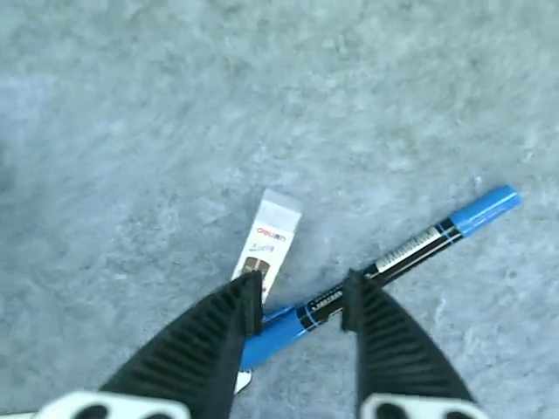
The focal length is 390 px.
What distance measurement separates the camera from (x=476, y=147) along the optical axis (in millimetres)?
150

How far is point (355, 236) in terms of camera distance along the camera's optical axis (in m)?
0.164

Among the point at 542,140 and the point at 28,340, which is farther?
the point at 28,340

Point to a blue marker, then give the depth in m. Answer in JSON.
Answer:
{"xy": [393, 255], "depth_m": 0.160}

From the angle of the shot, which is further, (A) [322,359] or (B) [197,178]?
(A) [322,359]

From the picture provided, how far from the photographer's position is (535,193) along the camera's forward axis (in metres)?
0.155

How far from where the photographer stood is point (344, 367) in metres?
0.188

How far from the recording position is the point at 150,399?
76mm

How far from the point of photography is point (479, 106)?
14.5cm

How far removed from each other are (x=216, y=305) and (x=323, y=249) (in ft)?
0.224

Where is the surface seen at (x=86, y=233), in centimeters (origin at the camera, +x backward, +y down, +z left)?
(-16.8, 1.0, 8.6)

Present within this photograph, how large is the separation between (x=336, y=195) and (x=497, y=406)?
136 millimetres

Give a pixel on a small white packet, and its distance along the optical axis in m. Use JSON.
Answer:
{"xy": [269, 241], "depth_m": 0.156}

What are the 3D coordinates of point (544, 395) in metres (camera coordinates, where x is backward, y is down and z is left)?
(-0.190, 0.090, -0.124)

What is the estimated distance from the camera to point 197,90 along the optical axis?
146mm

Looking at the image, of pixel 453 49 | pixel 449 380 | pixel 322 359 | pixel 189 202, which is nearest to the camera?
pixel 449 380

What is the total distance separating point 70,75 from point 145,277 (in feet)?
0.283

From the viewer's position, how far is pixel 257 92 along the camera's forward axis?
0.146 meters

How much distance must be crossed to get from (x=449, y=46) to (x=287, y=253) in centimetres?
9.9
